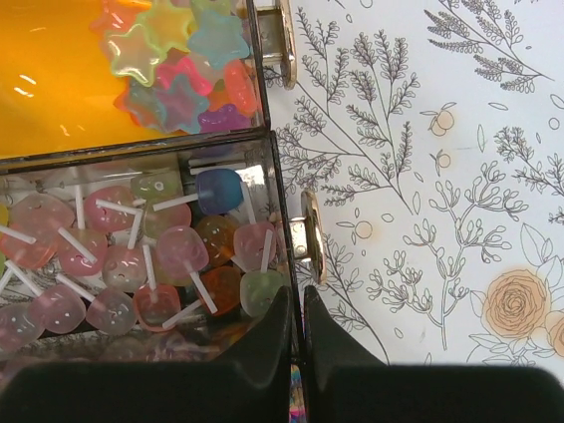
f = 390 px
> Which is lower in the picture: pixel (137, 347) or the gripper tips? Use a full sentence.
Pixel (137, 347) is lower in the picture.
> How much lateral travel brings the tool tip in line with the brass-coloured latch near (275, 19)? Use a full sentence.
The arm's lateral step to align the jaws with the brass-coloured latch near (275, 19) is 1 centimeter to the left.
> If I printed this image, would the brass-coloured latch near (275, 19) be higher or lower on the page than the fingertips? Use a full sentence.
In the image, the brass-coloured latch near (275, 19) appears higher than the fingertips.
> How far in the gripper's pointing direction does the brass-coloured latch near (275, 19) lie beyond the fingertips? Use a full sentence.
To be level with the brass-coloured latch near (275, 19), the gripper must still advance 8 centimeters.
